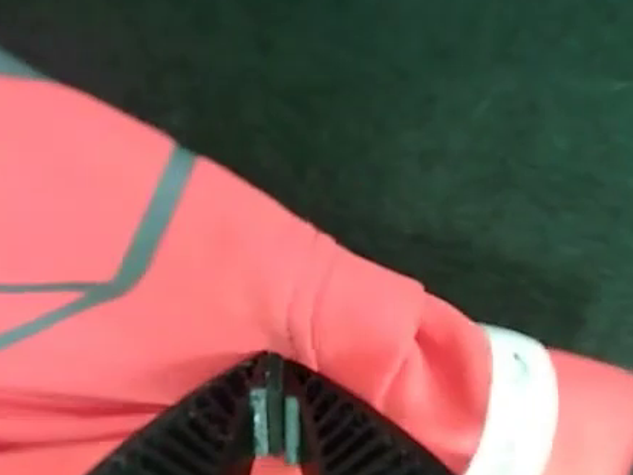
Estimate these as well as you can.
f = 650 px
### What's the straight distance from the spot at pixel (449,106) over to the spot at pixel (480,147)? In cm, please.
About 0.9 centimetres apart.

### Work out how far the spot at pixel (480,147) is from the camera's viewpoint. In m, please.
Maybe 0.109 metres.

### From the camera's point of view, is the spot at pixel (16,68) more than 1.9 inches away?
yes

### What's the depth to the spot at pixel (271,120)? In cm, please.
The depth is 10.8 centimetres.

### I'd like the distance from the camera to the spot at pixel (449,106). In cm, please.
I'd estimate 10.7 centimetres.

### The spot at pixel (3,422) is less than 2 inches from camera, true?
no

